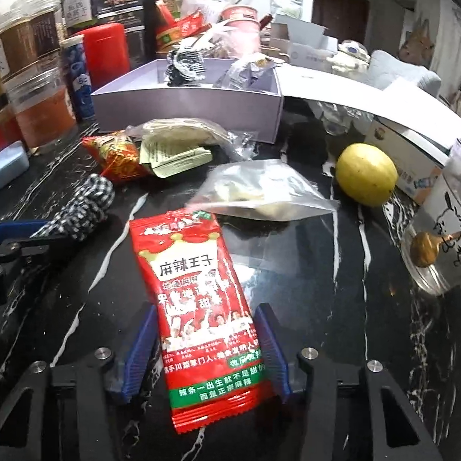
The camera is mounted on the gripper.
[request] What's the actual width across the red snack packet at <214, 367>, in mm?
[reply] Somewhere near 47 mm.
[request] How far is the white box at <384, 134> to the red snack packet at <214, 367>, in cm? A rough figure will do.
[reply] Straight line: 28 cm.
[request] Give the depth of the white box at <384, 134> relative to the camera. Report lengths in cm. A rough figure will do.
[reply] About 18 cm from the camera.
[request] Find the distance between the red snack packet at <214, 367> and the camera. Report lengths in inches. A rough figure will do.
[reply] 4 in from the camera.
